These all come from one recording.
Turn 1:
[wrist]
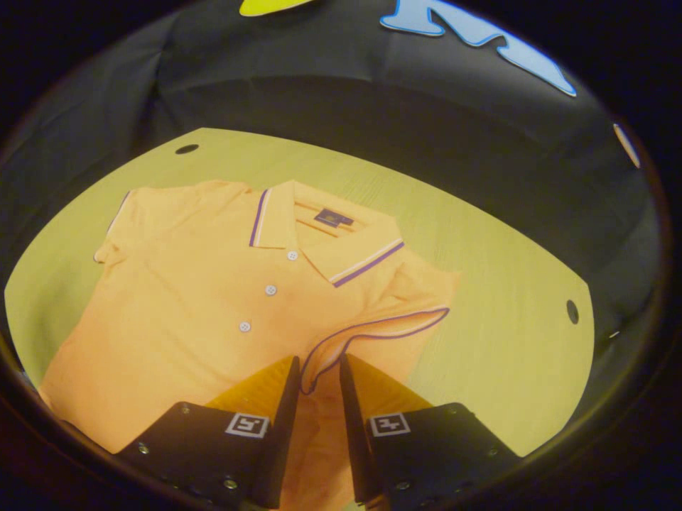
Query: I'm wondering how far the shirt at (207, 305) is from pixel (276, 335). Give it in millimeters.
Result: 67
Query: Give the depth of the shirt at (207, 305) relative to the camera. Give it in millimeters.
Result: 163
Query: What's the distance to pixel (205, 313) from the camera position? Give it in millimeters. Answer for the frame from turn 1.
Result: 158
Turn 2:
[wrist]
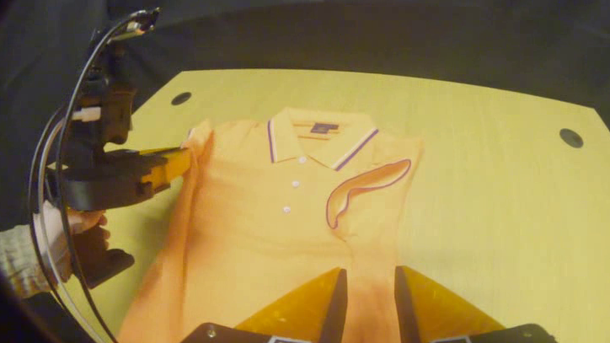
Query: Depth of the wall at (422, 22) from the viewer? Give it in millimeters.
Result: 408
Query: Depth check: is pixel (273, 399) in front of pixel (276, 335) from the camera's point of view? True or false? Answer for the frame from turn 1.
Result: true
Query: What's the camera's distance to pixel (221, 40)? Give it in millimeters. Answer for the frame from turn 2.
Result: 617
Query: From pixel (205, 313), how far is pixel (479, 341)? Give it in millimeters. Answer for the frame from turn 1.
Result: 258
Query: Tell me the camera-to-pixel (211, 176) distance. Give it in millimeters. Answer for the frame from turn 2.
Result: 391
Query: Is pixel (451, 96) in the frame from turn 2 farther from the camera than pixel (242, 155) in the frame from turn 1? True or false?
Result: true
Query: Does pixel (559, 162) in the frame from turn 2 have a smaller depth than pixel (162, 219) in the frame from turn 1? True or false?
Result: false
